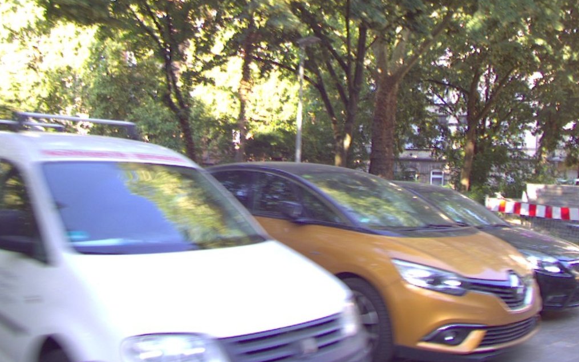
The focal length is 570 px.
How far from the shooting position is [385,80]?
69.0 ft

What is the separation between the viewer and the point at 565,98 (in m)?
26.5

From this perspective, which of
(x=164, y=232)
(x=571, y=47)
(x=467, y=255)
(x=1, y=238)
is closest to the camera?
(x=1, y=238)

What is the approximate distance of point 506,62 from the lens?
21885 mm

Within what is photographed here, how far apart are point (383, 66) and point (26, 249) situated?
19.1 m

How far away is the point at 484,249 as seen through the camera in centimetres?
469

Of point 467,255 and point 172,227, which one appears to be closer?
point 172,227

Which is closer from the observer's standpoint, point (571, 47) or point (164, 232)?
point (164, 232)

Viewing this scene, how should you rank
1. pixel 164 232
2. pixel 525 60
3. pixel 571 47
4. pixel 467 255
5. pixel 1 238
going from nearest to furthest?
pixel 1 238 → pixel 164 232 → pixel 467 255 → pixel 571 47 → pixel 525 60

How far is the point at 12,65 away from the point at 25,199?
137ft

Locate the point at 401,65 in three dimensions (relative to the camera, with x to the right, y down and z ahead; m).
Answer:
(3.88, -3.93, 20.68)

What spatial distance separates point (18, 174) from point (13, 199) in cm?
56

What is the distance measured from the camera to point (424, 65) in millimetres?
24474

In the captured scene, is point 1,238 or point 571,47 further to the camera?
point 571,47

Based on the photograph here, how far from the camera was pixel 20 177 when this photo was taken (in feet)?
13.1

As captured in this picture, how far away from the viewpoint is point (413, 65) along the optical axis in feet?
76.7

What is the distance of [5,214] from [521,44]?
59.7ft

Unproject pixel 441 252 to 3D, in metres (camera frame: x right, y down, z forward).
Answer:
(1.15, 0.53, 4.50)

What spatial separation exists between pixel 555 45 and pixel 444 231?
1861cm

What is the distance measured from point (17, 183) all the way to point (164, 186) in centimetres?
154

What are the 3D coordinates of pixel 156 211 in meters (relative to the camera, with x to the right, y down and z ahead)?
(-1.16, 0.25, 4.76)

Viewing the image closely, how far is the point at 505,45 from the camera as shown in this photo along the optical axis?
59.6ft

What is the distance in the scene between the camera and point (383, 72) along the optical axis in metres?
21.0
